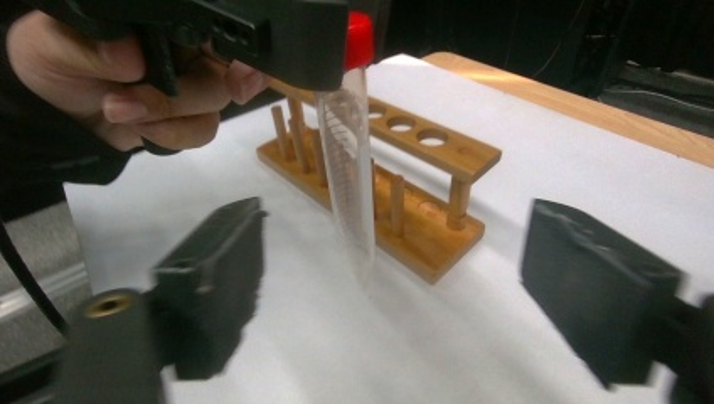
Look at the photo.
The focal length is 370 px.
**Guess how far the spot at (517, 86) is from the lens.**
Estimated at 0.535 m.

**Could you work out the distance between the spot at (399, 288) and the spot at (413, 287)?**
That's roughly 0.010 m.

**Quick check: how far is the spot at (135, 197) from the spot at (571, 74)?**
~1.589 m

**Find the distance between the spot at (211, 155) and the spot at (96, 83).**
~0.264 m

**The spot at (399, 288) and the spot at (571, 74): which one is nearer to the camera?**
The spot at (399, 288) is closer.

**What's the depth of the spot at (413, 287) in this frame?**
0.271 m from the camera.

